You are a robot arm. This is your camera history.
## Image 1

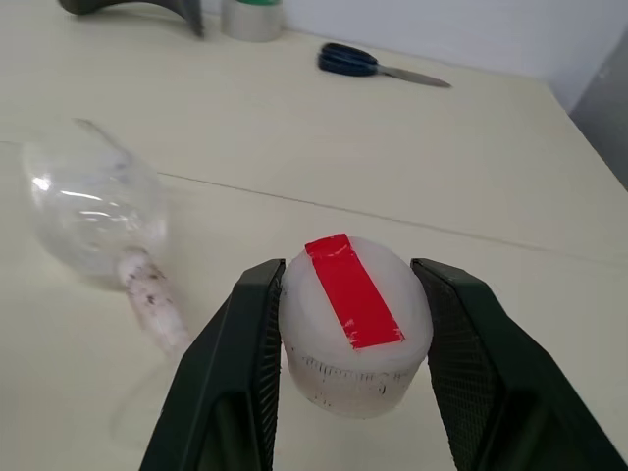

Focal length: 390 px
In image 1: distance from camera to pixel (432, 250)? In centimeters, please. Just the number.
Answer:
28.9
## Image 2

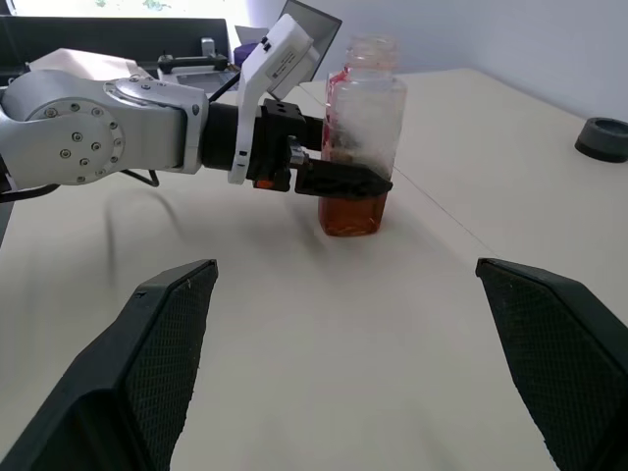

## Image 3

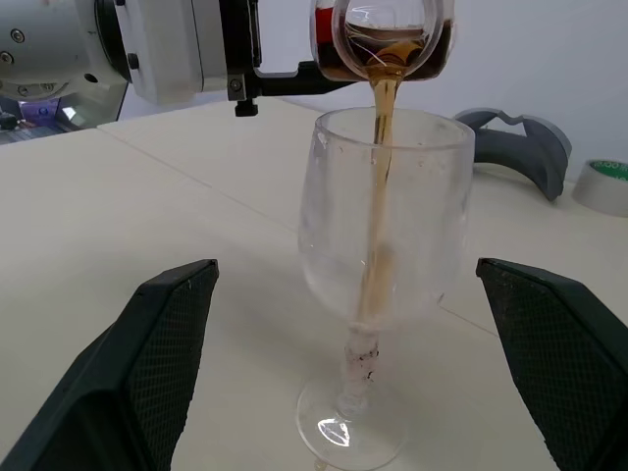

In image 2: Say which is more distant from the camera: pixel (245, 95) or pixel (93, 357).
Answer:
pixel (245, 95)
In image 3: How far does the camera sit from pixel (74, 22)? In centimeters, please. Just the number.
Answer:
16.6
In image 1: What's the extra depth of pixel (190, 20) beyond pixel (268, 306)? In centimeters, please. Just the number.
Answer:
44.2
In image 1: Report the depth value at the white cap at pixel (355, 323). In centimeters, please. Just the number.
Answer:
7.4
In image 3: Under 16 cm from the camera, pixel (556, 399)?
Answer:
Yes
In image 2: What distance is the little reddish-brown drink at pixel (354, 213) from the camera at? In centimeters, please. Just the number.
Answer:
35.0
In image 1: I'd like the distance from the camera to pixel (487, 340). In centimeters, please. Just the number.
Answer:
6.3
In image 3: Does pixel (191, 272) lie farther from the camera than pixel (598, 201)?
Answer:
No
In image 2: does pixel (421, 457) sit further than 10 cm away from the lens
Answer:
Yes
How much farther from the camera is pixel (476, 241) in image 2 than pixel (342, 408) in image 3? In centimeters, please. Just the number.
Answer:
13.2
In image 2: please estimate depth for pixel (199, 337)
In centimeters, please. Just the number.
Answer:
8.9
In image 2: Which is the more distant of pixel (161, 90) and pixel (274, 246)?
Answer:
pixel (274, 246)
